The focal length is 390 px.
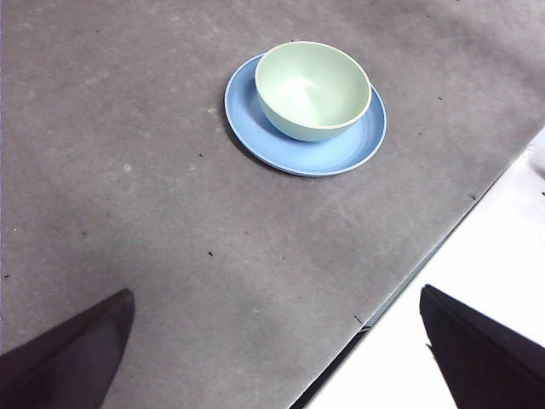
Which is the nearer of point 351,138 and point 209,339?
point 209,339

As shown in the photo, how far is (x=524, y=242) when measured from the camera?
44.3 centimetres

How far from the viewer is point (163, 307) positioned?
1.169 feet

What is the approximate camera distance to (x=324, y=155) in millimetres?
460

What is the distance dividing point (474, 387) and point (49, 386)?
9.7 cm

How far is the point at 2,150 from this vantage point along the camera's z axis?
0.413 metres

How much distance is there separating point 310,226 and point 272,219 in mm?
42

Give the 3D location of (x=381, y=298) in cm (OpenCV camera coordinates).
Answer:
(10.2, 9.4, 38.7)

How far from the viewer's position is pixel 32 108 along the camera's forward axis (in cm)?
44.4

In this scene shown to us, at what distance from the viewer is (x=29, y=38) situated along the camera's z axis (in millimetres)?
495

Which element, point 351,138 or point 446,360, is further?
point 351,138

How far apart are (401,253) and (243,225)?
6.74 inches

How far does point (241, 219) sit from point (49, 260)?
184 millimetres

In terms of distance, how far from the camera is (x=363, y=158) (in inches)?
17.59

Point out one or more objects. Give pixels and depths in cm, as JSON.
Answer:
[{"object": "desk", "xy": [153, 197], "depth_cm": 40.9}, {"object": "bowl", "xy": [312, 89], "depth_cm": 51.2}]

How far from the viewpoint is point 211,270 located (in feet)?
1.240

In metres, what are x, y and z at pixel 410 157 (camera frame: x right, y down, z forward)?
(0.164, -0.060, 0.485)

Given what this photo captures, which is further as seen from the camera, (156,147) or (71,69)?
(71,69)
